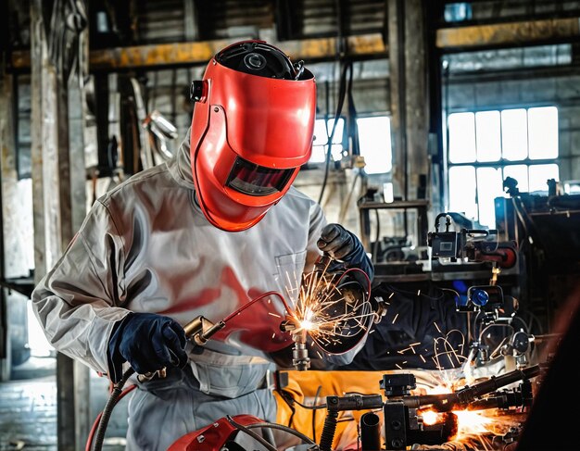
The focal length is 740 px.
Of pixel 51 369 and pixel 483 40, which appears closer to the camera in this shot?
pixel 483 40

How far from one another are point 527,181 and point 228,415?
8316 millimetres

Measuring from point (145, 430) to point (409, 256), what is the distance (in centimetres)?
339

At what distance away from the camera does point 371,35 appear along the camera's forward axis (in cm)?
820

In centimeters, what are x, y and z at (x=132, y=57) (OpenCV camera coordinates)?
(-182, -193, 850)

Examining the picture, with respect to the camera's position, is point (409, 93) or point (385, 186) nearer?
point (409, 93)

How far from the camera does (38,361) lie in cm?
1030

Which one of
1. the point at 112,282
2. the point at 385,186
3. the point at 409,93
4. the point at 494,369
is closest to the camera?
the point at 112,282

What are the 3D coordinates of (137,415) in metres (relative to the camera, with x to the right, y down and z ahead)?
(-0.46, 0.57, 2.22)

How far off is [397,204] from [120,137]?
13.5ft

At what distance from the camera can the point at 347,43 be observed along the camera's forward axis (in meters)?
8.17

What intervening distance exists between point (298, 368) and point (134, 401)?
0.58 m

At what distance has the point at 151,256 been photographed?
218cm

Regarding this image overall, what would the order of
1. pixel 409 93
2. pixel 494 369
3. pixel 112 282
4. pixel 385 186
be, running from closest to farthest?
pixel 112 282 → pixel 494 369 → pixel 409 93 → pixel 385 186

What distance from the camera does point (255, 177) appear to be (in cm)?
213

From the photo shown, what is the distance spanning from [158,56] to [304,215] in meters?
6.33

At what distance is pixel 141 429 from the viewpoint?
2207mm

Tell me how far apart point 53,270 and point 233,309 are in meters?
0.54

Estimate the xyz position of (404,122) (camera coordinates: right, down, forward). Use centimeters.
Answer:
(119, -107, 765)

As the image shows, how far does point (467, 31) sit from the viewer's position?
7.75 meters

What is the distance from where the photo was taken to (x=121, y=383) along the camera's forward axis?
1934 mm

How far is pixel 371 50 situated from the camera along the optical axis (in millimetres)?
8227

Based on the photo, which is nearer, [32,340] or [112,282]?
[112,282]
